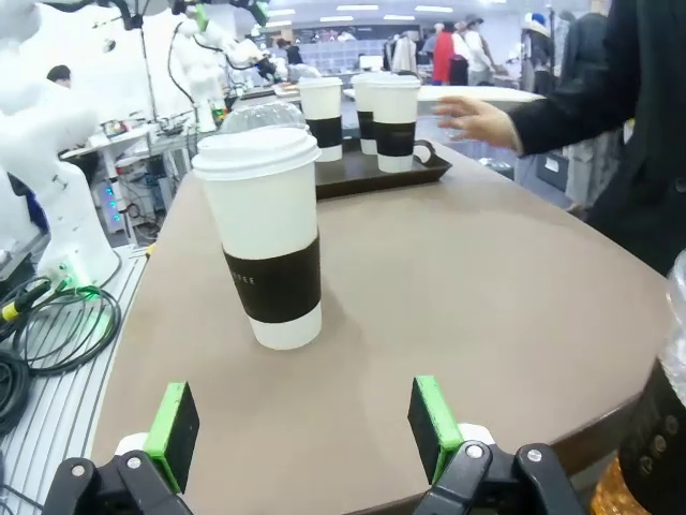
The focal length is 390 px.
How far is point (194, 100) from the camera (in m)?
2.099
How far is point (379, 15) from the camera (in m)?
5.328
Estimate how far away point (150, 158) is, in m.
2.233
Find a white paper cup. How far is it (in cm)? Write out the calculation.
Pixel: (266, 250)
Edge pixels: (221, 246), (317, 212)
Span in pixels = √((317 − 221)² + (246 − 212)²) = 102 px
Real span ≈ 7.2 cm
Distance from the camera = focal length × real span / span in pixels = 390 × 7.2 / 102 = 27.5 cm
